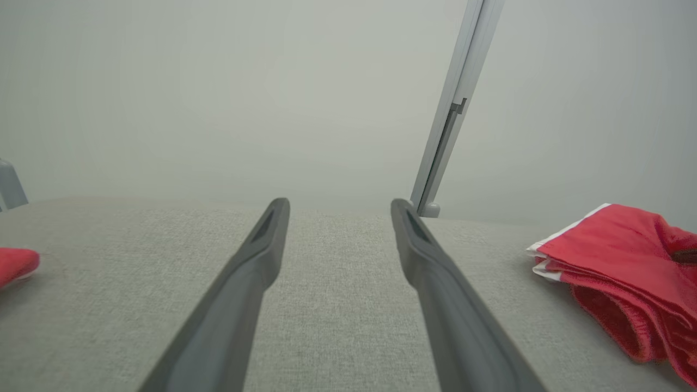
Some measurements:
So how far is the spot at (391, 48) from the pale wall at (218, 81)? 35.4 centimeters
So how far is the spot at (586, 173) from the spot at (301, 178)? 73.1 centimeters
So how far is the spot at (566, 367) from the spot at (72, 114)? 87.9 centimeters
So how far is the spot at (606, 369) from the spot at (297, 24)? 61.7 centimeters
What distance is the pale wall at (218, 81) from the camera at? 53.2 centimeters
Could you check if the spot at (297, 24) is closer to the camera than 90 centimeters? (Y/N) Y
